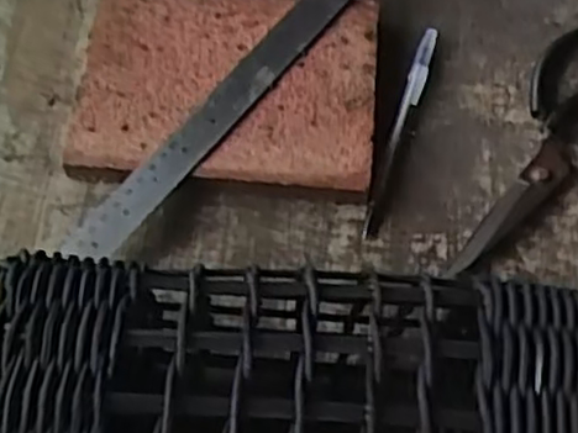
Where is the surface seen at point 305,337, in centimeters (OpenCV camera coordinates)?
(0.7, 4.9, 34.4)

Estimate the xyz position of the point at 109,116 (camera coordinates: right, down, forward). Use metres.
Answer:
(-0.108, -0.060, 0.505)

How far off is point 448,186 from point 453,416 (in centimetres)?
20.9

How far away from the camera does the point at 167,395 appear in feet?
1.09

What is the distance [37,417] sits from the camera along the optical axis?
1.072ft

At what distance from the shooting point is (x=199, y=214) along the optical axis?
50.3 cm

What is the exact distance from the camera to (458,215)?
0.51 metres

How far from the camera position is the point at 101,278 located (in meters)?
0.35

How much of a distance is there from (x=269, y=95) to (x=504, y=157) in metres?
0.15

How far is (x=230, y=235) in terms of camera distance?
50.0 cm

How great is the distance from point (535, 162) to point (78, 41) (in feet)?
0.99

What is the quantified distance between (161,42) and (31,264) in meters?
0.22

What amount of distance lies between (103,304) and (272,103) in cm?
21.0

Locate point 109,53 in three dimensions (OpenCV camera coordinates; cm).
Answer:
(-11.2, -10.1, 52.2)

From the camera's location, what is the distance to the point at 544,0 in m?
0.58

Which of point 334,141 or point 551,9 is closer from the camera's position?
point 334,141

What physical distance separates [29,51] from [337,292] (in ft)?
0.98

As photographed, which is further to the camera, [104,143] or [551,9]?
[551,9]

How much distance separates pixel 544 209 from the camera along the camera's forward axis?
0.51 metres

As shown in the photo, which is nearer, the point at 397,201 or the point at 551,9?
the point at 397,201

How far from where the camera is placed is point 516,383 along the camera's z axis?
0.34 m
